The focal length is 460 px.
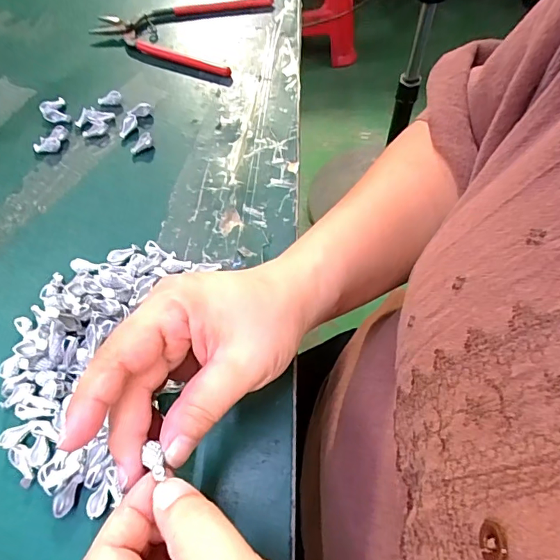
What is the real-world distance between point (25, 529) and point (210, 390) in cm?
14.0

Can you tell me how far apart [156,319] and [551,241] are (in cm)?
15.7

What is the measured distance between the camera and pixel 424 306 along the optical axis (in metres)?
0.21

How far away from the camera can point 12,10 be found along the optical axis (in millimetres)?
457

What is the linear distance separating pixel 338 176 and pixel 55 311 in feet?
3.33

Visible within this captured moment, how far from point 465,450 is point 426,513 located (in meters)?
0.03

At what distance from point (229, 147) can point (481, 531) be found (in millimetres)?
302

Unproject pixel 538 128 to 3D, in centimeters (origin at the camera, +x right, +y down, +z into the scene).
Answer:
(10.9, -6.4, 19.5)

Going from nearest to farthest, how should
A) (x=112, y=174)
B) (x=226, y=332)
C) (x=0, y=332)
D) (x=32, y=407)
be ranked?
(x=226, y=332) → (x=32, y=407) → (x=0, y=332) → (x=112, y=174)

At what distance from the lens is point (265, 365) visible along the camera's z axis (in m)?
0.21

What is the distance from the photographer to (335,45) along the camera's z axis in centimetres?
140.9

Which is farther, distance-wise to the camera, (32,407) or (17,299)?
(17,299)

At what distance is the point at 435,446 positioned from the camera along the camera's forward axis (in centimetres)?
18.1

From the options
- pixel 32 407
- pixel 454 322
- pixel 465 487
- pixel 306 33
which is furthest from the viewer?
pixel 306 33

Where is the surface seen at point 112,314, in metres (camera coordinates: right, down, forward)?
(-0.103, 0.021, 0.282)

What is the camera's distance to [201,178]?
351 millimetres

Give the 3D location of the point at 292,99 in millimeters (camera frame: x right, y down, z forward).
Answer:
(10, -152, 386)

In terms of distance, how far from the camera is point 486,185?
215 millimetres

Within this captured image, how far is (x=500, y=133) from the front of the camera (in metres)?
0.24

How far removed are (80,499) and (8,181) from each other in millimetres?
249

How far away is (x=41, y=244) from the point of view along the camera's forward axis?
330 mm

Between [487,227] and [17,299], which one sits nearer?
[487,227]

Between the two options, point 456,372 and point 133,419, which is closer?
point 456,372
